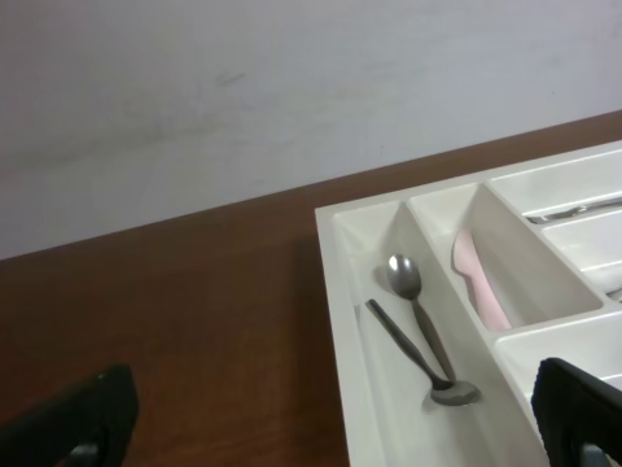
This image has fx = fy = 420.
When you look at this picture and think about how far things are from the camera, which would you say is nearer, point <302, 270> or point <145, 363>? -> Point <145, 363>.
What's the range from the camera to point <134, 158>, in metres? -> About 0.601 m.
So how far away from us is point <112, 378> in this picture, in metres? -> About 0.089 m.
